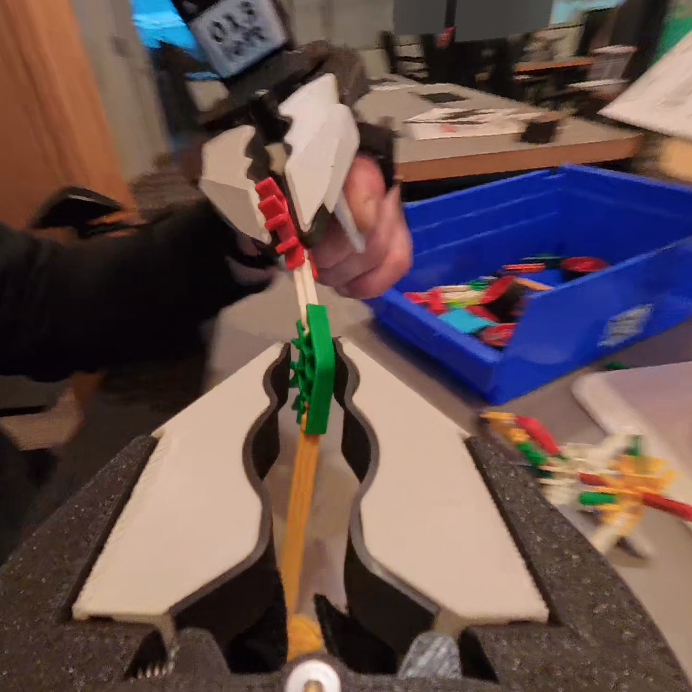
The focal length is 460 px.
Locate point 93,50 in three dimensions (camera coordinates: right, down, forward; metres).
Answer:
(-2.198, -2.505, 4.134)

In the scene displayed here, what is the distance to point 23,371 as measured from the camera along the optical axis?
0.413m

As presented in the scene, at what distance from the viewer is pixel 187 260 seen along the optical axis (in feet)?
1.236

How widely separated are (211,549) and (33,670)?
2.5cm

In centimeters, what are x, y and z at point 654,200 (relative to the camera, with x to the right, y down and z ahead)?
(30.2, -14.0, 50.1)

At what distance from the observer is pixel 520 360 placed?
1.145 feet

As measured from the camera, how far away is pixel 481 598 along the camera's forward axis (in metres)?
0.063

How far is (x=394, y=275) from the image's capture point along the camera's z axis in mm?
273

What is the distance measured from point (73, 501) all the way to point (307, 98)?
180 millimetres

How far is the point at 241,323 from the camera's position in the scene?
20.29 inches

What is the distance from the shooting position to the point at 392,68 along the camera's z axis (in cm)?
534.6

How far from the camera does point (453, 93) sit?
5.195 ft

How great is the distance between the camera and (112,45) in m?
4.560

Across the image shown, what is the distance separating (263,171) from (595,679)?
191 millimetres

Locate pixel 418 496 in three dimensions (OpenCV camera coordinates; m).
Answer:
(0.012, 0.027, 0.080)
